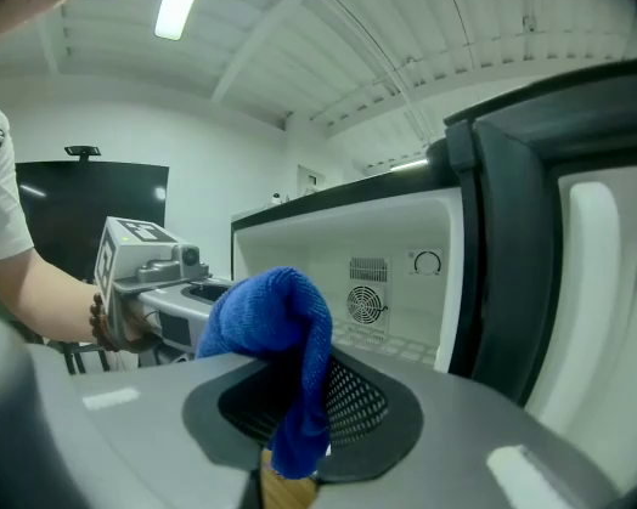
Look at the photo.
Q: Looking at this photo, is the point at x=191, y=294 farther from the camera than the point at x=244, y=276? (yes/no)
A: no
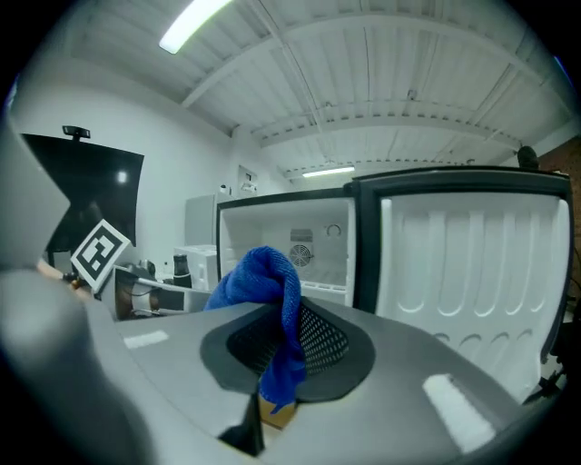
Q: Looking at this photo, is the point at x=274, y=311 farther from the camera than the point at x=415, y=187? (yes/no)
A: no
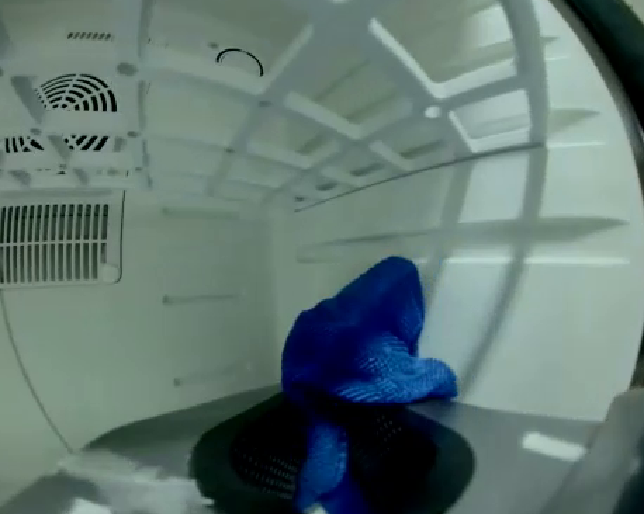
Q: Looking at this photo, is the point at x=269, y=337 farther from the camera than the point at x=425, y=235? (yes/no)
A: yes
